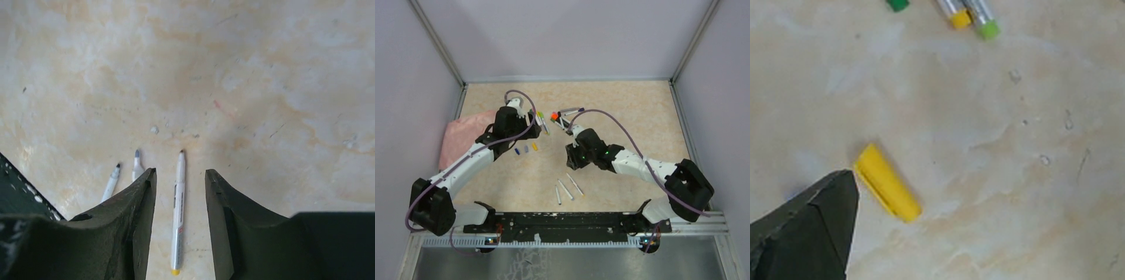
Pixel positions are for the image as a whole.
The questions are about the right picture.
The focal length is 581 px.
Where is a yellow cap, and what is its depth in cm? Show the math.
Pixel: (886, 182)
Endpoints: (860, 151), (915, 219)
Apparent size = sqrt((915 - 860)^2 + (219 - 151)^2) = 87 px
True size: about 4.2 cm
Distance from the camera = focal length * true size / apparent size = 581 * 4.2 / 87 = 28.0 cm
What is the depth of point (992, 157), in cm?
30.1
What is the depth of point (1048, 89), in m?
0.313
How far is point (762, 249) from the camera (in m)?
0.095
